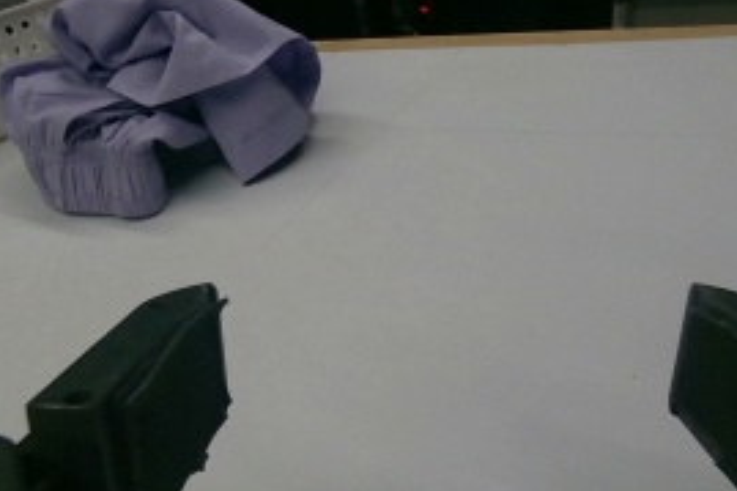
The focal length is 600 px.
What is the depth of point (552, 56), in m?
0.419
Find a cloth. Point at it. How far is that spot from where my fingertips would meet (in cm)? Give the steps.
Where the fingertips would meet: at (448, 333), depth ≈ 11.2 cm
Cloth: at (157, 86), depth ≈ 30.9 cm
Ahead = object depth − fingertip depth = 30.9 − 11.2 = 19.7 cm
Right of the fingertips ≈ -13.6 cm
Down from the fingertips ≈ -11.7 cm
Straight-line distance = √(ahead² + right² + down²) = √(19.7² + (-13.6)² + (-11.7)²) = 26.6 cm
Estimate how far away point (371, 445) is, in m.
0.179
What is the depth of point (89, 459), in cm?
6.4
